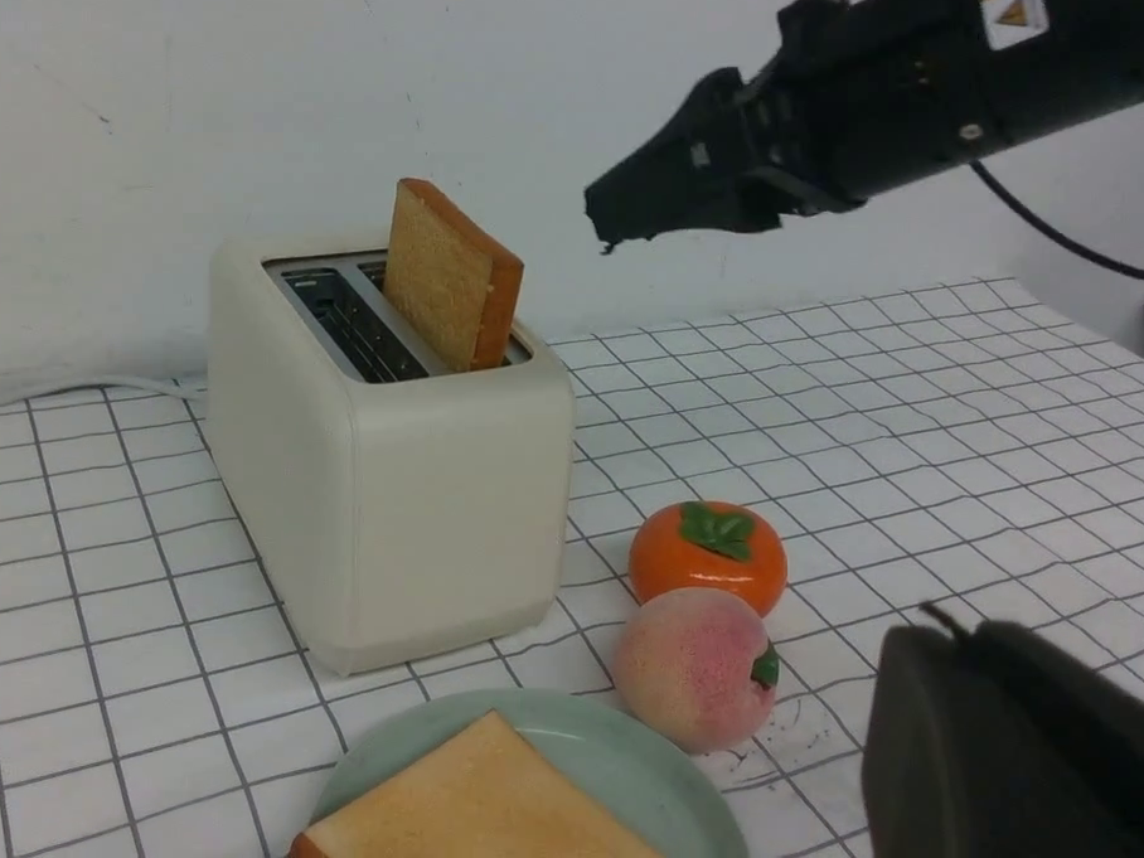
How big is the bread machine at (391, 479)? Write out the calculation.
Physical size ≈ 22.8 cm
Edges: (385, 238), (396, 663)
Size in the image = √((396 - 385)² + (663 - 238)²) = 425 px
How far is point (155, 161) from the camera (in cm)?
70.5
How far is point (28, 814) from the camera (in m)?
0.462
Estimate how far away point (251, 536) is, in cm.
60.0
